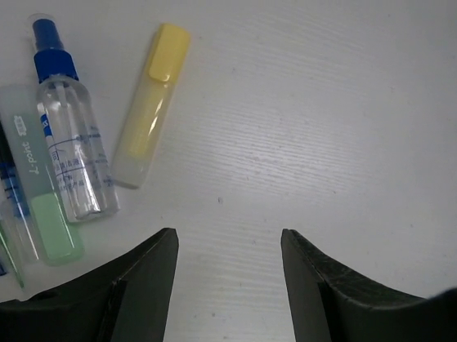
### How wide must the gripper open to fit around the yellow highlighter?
24 millimetres

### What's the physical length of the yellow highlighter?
119 millimetres

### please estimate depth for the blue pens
201 millimetres

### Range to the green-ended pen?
198 millimetres

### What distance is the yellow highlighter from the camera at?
220 millimetres

